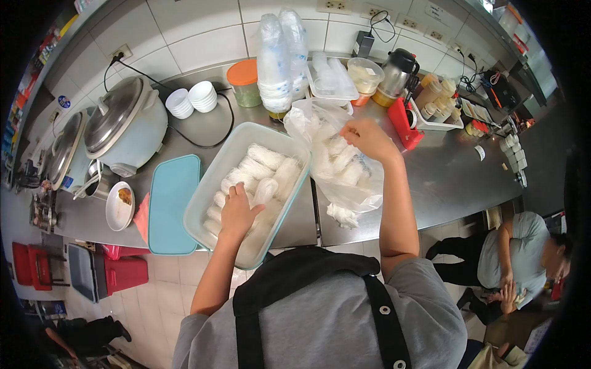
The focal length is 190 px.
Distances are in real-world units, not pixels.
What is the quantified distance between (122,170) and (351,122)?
78.1cm

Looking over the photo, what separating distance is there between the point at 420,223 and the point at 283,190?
53.9 centimetres

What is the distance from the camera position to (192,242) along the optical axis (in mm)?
501

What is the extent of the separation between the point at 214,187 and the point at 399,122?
71.7 centimetres

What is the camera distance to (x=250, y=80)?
557mm

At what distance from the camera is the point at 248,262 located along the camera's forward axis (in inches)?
17.13

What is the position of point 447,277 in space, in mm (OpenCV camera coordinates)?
(1180, 639, 933)

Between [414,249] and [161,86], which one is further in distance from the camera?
[161,86]

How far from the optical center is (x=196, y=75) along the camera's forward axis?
24.59 inches

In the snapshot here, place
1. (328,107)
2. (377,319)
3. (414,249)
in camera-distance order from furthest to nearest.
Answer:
(328,107)
(414,249)
(377,319)

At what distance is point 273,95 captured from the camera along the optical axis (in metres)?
0.504

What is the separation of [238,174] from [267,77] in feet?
0.981

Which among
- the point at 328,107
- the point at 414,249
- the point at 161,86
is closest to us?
the point at 414,249

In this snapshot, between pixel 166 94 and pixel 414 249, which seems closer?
pixel 414 249

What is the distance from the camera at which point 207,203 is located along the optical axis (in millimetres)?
507

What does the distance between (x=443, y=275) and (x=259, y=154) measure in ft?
4.659

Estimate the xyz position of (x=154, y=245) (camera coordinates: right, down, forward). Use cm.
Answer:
(-46.1, 18.1, 50.9)

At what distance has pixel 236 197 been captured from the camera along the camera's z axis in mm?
416

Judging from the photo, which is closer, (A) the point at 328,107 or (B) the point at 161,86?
(A) the point at 328,107

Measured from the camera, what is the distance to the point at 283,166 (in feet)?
1.798

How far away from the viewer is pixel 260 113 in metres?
0.731

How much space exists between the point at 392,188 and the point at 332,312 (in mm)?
230

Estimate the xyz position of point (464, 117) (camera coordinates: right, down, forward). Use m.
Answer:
(0.956, -0.407, 0.635)
